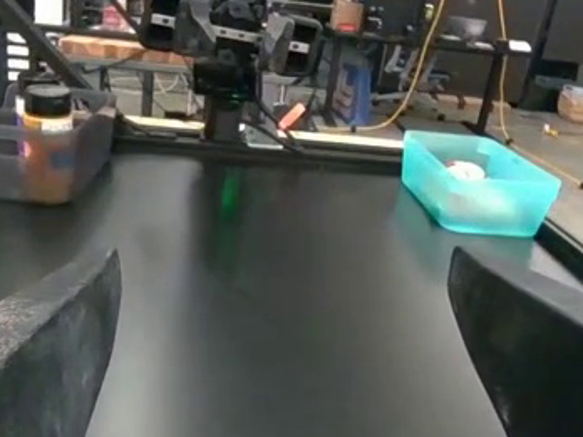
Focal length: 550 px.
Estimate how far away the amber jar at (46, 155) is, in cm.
54.5
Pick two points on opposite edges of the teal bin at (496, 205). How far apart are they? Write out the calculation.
Actual size ≈ 18.5 cm
Edges: (403, 178), (558, 193)
Apparent size = √((558 − 403)² + (193 − 178)²) = 156 px
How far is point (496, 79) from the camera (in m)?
4.174
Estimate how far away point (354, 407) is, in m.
0.331
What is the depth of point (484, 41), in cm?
399.0
